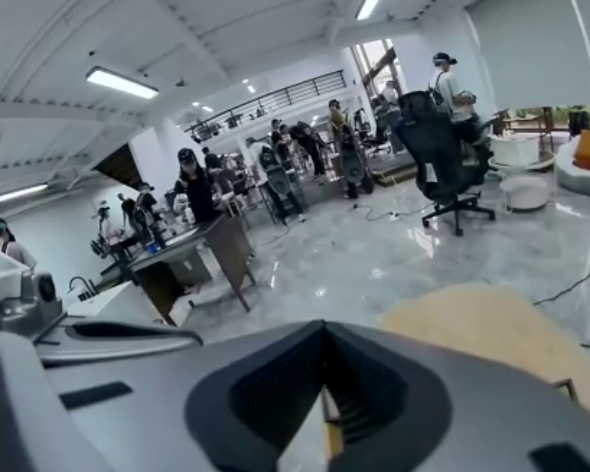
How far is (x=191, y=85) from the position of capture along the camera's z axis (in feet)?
10.068

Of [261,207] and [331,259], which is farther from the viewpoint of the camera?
[261,207]

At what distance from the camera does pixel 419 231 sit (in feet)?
5.797

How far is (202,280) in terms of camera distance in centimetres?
208.3

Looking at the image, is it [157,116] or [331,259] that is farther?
[157,116]

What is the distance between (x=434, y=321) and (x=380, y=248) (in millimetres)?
1321

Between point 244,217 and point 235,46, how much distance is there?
2889 mm

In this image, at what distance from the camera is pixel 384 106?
12.713 ft

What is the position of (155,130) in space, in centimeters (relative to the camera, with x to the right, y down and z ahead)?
(-254.0, -180.3, 338.3)

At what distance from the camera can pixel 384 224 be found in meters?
2.162

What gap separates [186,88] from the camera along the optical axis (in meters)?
3.084

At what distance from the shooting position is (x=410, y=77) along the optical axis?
362.9 cm

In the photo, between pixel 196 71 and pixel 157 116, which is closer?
pixel 196 71

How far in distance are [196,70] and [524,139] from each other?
397.3 cm

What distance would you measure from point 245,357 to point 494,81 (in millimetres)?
4254

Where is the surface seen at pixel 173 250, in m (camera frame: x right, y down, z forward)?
(-0.888, 0.112, 1.542)

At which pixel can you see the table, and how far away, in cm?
(514, 335), 35.9 cm

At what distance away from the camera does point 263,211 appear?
4085 millimetres
